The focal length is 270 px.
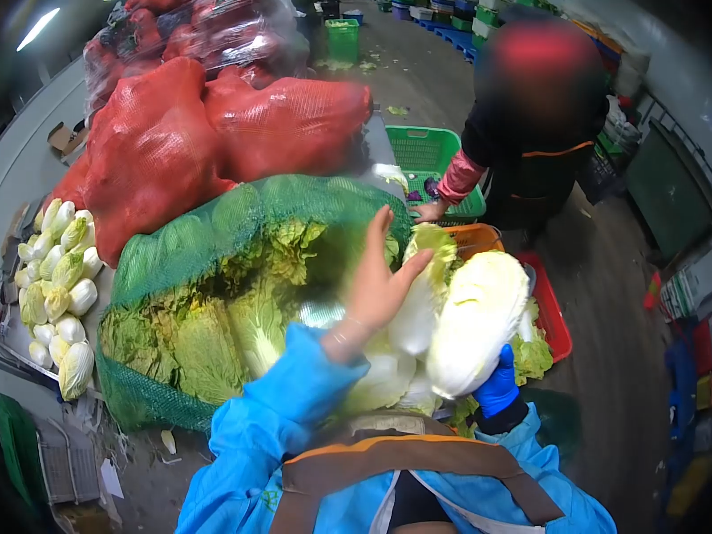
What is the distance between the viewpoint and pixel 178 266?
443 mm

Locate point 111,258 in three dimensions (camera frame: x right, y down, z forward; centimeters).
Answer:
(-65.5, -1.8, 51.4)

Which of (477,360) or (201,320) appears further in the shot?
(201,320)

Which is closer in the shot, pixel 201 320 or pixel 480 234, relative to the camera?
pixel 201 320

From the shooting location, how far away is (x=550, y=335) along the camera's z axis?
1186 mm

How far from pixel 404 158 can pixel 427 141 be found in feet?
0.554

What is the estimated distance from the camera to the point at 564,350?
102.6cm

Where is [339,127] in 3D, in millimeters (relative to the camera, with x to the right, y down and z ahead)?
(-43, -367, 655)

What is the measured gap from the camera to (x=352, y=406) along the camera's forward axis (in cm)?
46.7

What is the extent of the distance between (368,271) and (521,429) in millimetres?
305

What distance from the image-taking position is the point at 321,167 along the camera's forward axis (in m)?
0.723

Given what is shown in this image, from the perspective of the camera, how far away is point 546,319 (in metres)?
1.229

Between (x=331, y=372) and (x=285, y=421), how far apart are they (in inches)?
3.15

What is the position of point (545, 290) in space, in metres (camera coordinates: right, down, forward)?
(1.052, 0.139, 1.253)

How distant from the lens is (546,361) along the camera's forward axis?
26.51 inches

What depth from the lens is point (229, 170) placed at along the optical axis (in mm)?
629

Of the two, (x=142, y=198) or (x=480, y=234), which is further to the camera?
(x=480, y=234)

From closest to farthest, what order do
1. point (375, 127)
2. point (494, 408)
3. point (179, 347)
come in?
point (494, 408)
point (179, 347)
point (375, 127)

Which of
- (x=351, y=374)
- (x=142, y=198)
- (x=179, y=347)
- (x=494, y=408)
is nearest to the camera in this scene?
(x=351, y=374)

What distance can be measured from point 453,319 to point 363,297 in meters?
0.101

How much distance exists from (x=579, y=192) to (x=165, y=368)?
10.537 ft

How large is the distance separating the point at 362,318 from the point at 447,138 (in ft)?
4.515

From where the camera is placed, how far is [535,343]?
0.713 m
